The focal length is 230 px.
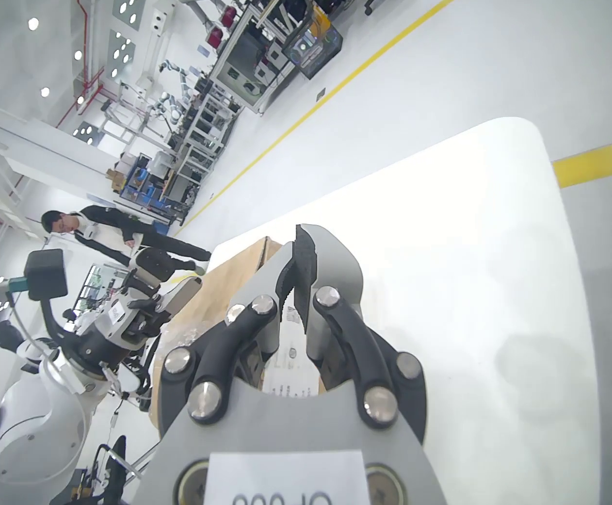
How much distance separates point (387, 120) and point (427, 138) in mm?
356

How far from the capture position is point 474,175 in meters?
0.27

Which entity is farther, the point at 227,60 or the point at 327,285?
the point at 227,60

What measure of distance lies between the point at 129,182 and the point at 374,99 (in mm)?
5065

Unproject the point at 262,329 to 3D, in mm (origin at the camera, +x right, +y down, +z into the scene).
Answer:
(-15, 26, 79)

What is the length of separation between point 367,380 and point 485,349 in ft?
0.73

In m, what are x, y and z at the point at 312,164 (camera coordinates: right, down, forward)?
(0.039, -0.693, 1.802)

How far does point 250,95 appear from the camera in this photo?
3042mm

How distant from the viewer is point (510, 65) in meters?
0.87

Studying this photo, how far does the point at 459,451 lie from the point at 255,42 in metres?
3.66

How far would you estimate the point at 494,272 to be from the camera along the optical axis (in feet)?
0.75

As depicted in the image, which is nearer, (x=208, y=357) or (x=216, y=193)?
(x=208, y=357)

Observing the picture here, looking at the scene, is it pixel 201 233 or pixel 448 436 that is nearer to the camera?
pixel 448 436

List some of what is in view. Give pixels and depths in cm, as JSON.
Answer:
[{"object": "box", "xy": [234, 268], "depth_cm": 31.2}]

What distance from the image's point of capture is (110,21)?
4.03 metres

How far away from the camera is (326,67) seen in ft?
7.26

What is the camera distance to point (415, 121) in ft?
3.84

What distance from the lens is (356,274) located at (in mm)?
98
